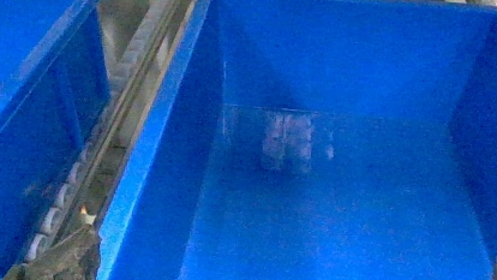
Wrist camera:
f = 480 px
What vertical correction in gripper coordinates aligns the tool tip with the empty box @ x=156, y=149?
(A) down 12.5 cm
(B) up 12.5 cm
(A) down 12.5 cm
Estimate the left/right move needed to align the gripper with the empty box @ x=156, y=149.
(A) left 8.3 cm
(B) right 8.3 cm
(A) left 8.3 cm
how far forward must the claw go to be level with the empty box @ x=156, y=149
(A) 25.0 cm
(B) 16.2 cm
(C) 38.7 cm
(A) 25.0 cm
